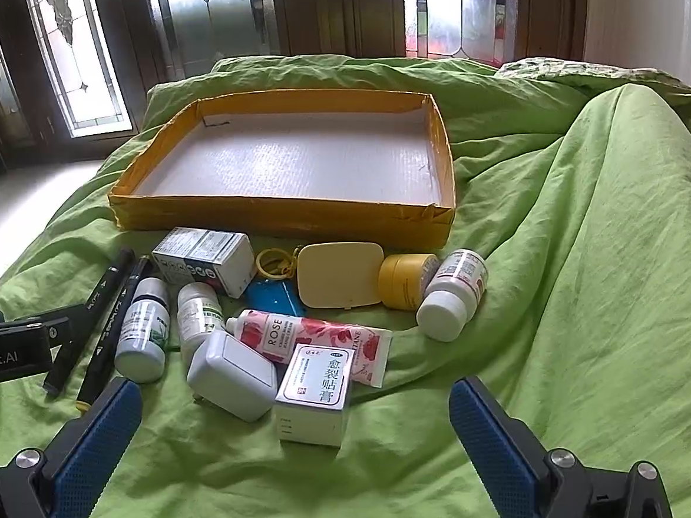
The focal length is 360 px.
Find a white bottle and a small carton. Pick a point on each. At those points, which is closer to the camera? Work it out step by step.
White bottle: at (455, 290), depth: about 20.3 cm
Small carton: at (311, 412), depth: about 16.9 cm
Comparison: 16.9 < 20.3
Answer: small carton
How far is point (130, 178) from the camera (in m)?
0.35
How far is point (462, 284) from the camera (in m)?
0.20
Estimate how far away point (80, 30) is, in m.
1.15
